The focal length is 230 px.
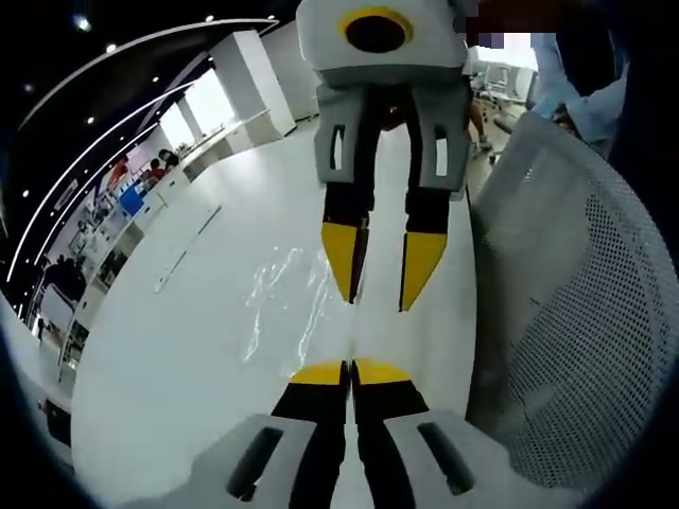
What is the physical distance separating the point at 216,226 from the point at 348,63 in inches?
19.12

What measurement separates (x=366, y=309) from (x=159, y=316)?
0.40 metres

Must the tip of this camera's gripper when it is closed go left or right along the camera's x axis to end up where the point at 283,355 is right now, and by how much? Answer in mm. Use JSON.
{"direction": "left", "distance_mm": 61}

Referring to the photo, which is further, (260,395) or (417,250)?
(260,395)

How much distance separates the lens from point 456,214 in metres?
0.27

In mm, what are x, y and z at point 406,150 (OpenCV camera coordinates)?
(135, -228, 439)

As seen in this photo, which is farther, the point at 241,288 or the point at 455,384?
the point at 241,288

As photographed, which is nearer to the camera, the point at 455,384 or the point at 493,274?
the point at 455,384

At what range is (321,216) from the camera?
35.4cm

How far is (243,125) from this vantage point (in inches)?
108.90

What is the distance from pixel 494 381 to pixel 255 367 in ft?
0.79

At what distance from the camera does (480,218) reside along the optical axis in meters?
0.26

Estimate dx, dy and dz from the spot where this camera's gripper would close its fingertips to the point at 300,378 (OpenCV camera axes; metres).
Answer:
(-0.016, 0.002, -0.040)

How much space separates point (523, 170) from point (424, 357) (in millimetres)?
222

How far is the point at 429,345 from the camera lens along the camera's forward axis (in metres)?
0.18

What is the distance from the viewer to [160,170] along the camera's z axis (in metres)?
2.75

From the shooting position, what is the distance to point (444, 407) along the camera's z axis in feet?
0.45

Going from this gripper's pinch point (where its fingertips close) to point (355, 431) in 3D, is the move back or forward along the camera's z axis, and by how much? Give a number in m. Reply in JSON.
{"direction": "forward", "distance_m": 0.020}

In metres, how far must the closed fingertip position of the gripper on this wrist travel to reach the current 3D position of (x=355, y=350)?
0.08

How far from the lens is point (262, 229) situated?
38.3cm

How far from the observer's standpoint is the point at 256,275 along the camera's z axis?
0.31 m

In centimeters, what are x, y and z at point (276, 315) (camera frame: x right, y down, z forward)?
(-8.1, 7.2, 25.0)

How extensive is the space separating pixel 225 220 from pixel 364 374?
19.32 inches

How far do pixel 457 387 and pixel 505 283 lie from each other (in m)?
0.11

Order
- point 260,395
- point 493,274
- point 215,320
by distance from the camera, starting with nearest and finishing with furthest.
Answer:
point 260,395 → point 493,274 → point 215,320

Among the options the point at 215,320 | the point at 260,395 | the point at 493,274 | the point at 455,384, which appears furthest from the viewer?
the point at 215,320

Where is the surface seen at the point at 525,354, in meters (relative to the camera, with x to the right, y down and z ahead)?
(0.146, 0.080, 0.123)
